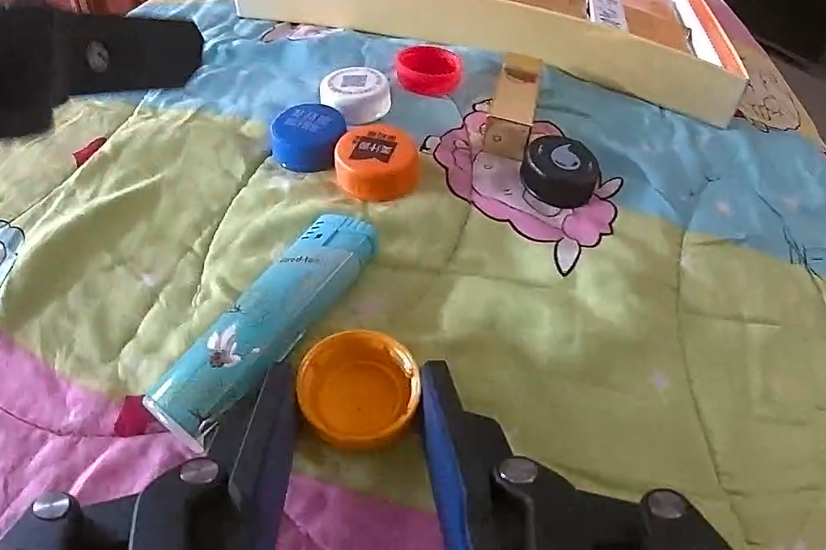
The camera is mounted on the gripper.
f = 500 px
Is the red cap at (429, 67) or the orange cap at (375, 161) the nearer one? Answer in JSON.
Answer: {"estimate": "orange cap"}
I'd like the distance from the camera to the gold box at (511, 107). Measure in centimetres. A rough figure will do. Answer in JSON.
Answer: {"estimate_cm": 18}
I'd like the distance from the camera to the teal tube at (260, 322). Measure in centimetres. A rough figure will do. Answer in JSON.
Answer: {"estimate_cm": 13}
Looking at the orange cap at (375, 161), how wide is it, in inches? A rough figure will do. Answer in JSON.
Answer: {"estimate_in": 1}
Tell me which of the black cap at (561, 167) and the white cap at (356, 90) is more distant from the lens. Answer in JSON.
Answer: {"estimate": "white cap"}
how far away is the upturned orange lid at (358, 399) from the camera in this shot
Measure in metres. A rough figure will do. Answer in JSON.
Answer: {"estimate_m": 0.12}
